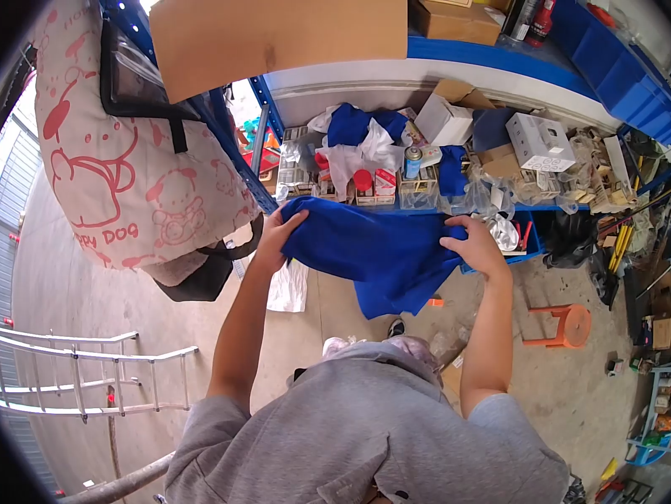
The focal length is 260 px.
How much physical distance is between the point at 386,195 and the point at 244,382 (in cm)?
75.2

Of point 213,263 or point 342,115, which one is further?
point 342,115

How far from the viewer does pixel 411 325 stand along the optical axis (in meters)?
1.61

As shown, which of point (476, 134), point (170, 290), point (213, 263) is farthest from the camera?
point (476, 134)

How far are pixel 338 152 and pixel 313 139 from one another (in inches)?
6.48

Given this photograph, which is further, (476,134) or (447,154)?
(447,154)

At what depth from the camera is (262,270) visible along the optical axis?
468 mm

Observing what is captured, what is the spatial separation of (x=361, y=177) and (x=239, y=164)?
0.45 metres

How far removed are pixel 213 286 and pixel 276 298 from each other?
107.7cm

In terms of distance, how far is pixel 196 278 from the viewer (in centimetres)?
58.8

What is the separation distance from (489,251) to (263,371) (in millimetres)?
1644

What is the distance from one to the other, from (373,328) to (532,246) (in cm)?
113.4

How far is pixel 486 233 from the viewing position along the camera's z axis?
401 mm

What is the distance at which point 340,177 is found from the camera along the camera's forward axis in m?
0.93

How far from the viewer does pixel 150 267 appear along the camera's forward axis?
446mm

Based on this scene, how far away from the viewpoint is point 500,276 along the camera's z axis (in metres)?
0.37

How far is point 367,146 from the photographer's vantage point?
35.30 inches

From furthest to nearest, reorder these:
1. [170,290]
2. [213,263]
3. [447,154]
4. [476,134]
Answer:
[447,154] > [476,134] > [213,263] > [170,290]

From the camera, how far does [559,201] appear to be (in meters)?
0.89

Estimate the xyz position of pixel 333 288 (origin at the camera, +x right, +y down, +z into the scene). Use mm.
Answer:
(-13, 243, 1735)

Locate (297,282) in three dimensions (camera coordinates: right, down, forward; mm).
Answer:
(-259, 203, 1724)

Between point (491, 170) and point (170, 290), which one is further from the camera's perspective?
point (491, 170)

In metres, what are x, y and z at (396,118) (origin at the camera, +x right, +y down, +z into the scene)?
(0.226, -0.509, 0.877)
